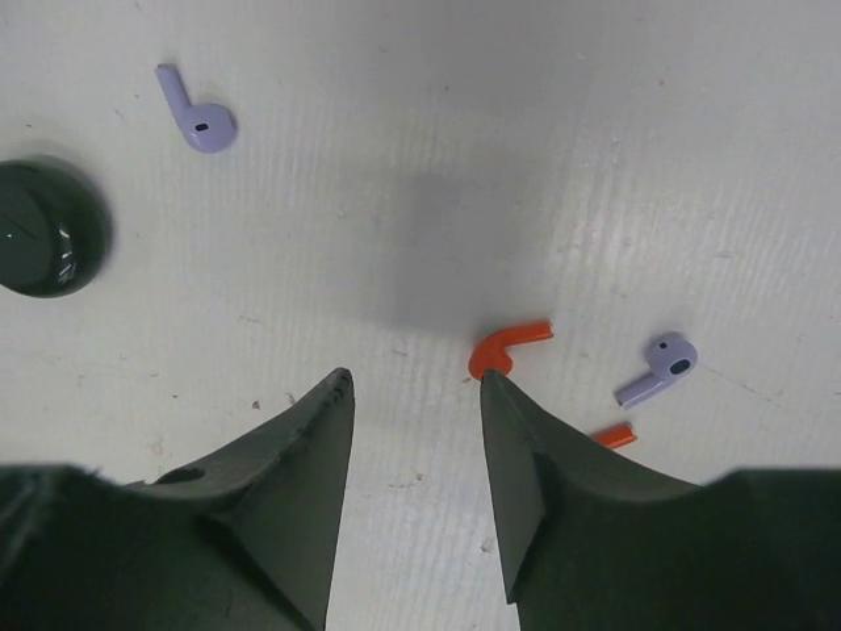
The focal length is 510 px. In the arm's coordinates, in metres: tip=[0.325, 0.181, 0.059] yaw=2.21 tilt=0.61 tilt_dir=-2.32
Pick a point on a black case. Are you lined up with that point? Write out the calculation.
Black case: at (46, 246)
Going straight down, the gripper lands at: (432, 335)
Gap right in the picture ≈ -0.133 m
Gap up in the picture ≈ 0.034 m
Picture right, in the arm's axes = (cos(yaw), sin(yaw)) = (cos(2.21), sin(2.21)) = (-0.597, 0.803)
Picture up, in the arm's axes = (-sin(yaw), cos(yaw)) = (-0.803, -0.597)
Move = gap right × picture right + gap up × picture up = -0.133 × (-0.597, 0.803) + 0.034 × (-0.803, -0.597) = (0.052, -0.127) m
Target = tip + move = (0.325, 0.181) + (0.052, -0.127) = (0.377, 0.054) m
Distance to move = √(0.052² + (-0.127)²) = 0.137 m
Lined up (within 0.02 m)? 0.137 ≥ 0.02, so no
